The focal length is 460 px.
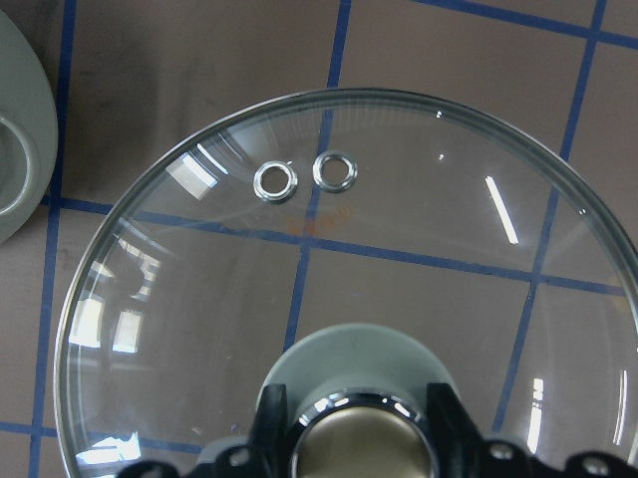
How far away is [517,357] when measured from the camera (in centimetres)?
45.1

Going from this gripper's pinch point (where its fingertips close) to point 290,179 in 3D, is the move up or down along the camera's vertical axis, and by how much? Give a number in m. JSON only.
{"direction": "up", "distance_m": 0.088}

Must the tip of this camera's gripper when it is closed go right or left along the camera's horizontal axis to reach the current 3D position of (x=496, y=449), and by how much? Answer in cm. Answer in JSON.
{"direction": "right", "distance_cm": 3.0}

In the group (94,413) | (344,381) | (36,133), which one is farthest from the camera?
(36,133)

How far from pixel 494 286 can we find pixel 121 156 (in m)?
0.372

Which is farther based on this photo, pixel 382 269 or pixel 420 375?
pixel 382 269

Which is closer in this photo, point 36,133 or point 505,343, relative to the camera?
point 36,133

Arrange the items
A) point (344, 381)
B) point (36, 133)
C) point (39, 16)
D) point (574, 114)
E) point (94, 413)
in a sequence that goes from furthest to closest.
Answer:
point (574, 114) > point (39, 16) > point (36, 133) > point (94, 413) > point (344, 381)

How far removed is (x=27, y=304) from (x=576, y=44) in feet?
1.894

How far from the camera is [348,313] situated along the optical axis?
45.6cm

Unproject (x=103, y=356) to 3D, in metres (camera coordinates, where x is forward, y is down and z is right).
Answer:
(0.201, 0.053, -0.097)

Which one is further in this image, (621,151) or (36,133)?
(621,151)

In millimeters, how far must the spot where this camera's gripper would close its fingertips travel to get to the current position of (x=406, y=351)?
29

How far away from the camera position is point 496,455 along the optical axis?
0.108m

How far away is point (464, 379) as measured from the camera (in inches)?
18.09

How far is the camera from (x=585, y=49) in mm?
430

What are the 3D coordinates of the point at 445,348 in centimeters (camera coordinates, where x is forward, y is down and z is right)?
(45.6, 11.1, 11.9)

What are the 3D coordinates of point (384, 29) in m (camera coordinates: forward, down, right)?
(0.417, -0.187, 0.054)

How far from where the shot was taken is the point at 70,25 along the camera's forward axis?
401 mm

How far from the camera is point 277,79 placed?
419 millimetres

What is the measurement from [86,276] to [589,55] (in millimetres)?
463

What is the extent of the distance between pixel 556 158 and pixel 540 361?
0.330 meters

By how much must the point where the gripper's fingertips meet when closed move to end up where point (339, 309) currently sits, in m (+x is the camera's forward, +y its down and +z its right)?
(0.293, 0.012, 0.003)

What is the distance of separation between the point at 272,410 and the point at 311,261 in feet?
0.960

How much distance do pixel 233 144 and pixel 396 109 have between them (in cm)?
6.8

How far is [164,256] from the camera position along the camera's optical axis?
0.212m

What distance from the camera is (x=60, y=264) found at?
17.22 inches
